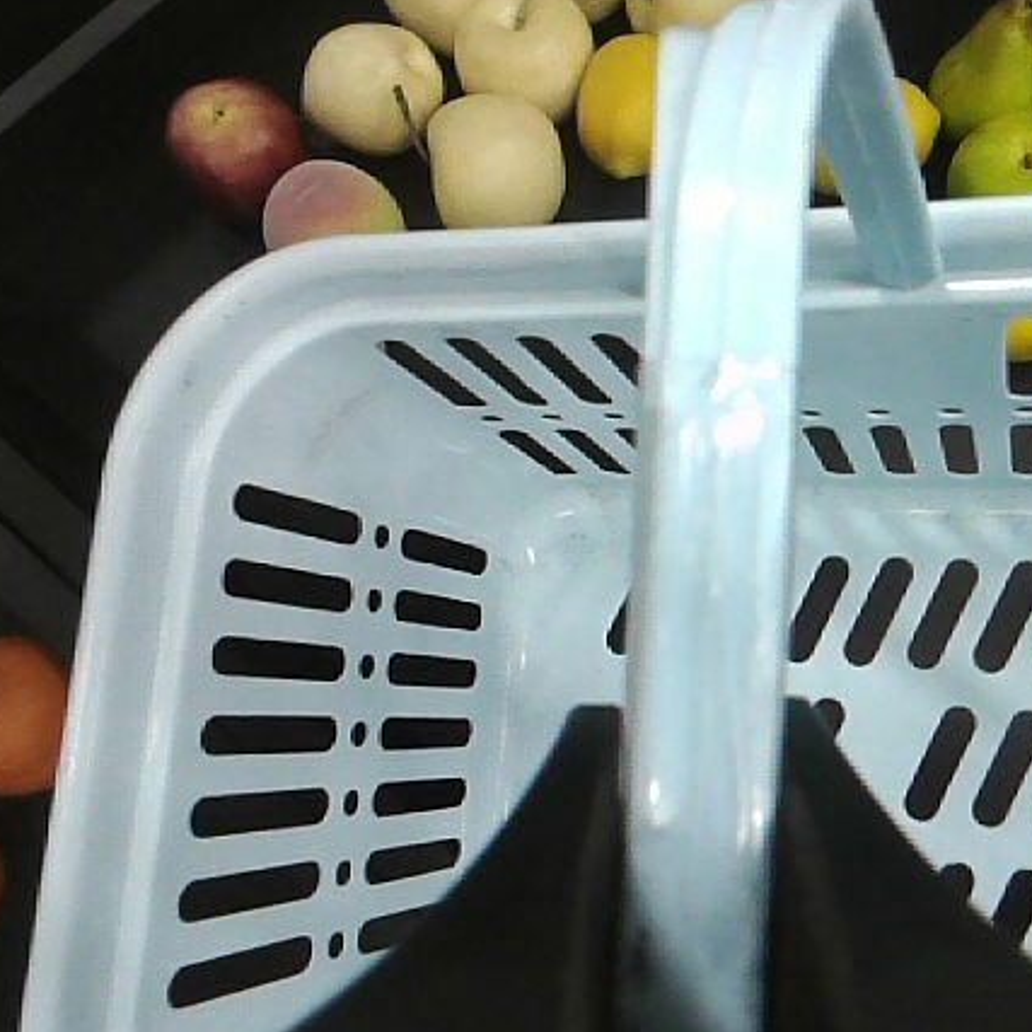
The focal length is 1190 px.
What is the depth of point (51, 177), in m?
0.707
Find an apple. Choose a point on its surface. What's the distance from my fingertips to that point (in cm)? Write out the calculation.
Where the fingertips would meet: pixel (693, 786), depth ≈ 12.0 cm
Apple: pixel (230, 134), depth ≈ 66.1 cm
Ahead = object depth - fingertip depth = 66.1 - 12.0 = 54.1 cm
Right of the fingertips ≈ -25.3 cm
Down from the fingertips ≈ -22.5 cm
Straight-line distance = √(ahead² + right² + down²) = √(54.1² + (-25.3)² + (-22.5)²) = 63.8 cm
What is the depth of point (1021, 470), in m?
0.318
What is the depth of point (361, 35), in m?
0.674
